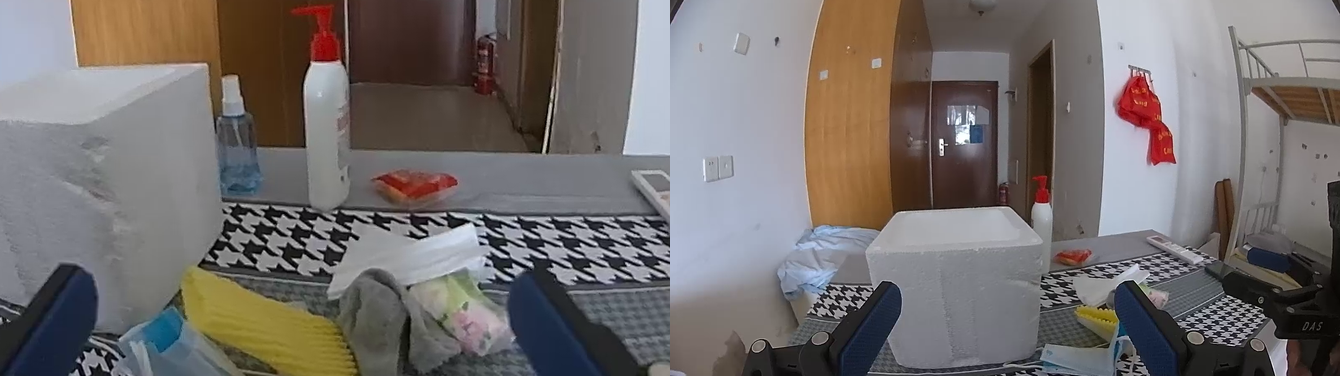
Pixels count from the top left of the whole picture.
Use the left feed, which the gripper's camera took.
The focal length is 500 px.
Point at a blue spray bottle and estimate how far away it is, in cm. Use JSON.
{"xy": [238, 151], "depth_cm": 53.8}
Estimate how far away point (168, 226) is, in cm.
35.4
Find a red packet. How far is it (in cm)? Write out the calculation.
Pixel: (415, 185)
Edge pixels: (375, 187), (455, 187)
Size in pixels = 455 - 375 = 80 px
True size ≈ 8.3 cm
Distance = focal length × true size / size in pixels = 500 × 8.3 / 80 = 51.9 cm
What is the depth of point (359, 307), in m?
0.304
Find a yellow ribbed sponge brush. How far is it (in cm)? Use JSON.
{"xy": [277, 330], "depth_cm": 26.0}
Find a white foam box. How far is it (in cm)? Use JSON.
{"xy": [82, 192], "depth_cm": 28.2}
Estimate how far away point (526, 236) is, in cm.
42.1
